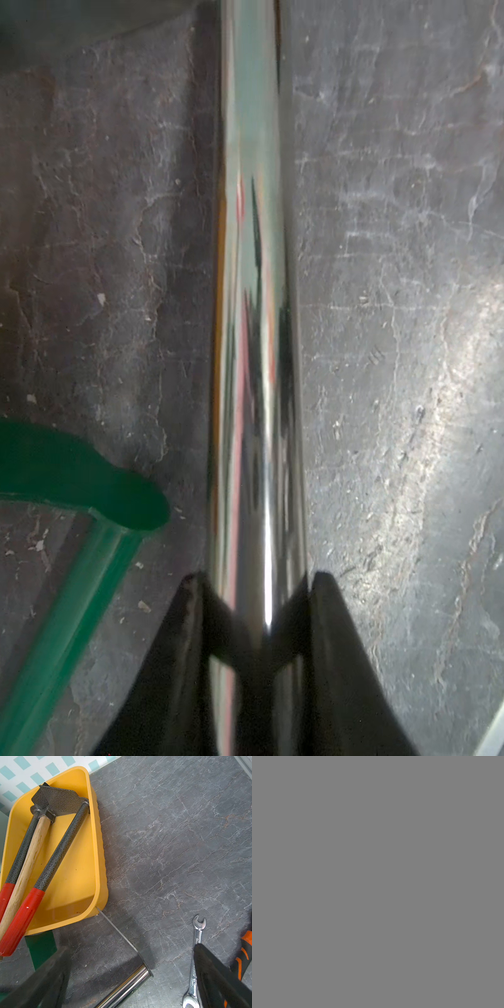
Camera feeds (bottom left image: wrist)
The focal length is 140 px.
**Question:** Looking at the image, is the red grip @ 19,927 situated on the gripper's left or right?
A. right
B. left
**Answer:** B

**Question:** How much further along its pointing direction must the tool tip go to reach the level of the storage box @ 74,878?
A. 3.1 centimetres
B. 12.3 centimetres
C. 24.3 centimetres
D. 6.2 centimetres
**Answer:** C

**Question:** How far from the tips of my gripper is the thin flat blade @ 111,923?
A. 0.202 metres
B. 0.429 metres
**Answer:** A

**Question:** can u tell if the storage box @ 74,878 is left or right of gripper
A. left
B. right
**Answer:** A

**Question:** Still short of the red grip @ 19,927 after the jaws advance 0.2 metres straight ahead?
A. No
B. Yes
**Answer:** A

